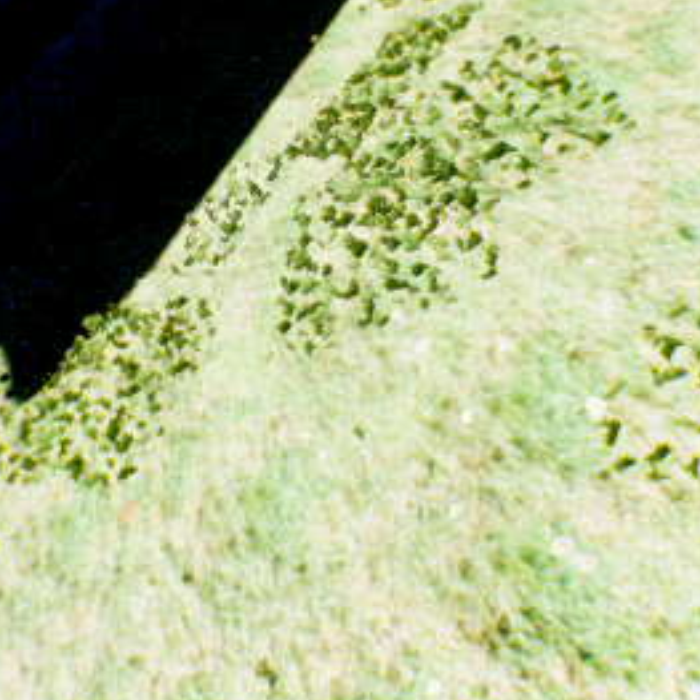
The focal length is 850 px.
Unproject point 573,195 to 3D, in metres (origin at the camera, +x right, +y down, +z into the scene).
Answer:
(1.17, -0.86, 4.62)

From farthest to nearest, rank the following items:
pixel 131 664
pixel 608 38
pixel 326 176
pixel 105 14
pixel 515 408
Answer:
pixel 105 14
pixel 326 176
pixel 608 38
pixel 131 664
pixel 515 408

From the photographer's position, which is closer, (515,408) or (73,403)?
(515,408)

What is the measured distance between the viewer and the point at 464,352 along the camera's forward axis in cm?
439

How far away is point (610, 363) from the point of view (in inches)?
155

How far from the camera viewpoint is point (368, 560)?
4010 millimetres

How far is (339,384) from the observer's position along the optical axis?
4.71 meters

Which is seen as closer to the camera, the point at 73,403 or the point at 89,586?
the point at 89,586

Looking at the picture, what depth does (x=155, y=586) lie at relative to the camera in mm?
4543

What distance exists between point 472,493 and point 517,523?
25cm

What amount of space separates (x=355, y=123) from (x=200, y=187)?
2.14 metres

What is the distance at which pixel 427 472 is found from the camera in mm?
4110

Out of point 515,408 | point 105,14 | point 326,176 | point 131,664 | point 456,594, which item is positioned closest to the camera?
point 456,594

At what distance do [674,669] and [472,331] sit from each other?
1.73 m

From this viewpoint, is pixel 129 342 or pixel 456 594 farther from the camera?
pixel 129 342

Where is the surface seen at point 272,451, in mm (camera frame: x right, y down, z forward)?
(-433, 489, 4674)

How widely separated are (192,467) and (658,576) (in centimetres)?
251

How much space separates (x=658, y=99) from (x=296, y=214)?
2341 millimetres

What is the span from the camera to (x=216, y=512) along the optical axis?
462 cm

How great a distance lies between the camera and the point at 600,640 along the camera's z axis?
3.37 m

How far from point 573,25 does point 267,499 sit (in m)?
3.62

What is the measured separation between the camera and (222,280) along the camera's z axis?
20.9 ft

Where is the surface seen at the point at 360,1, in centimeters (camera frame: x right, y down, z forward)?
(11, -365, 842)
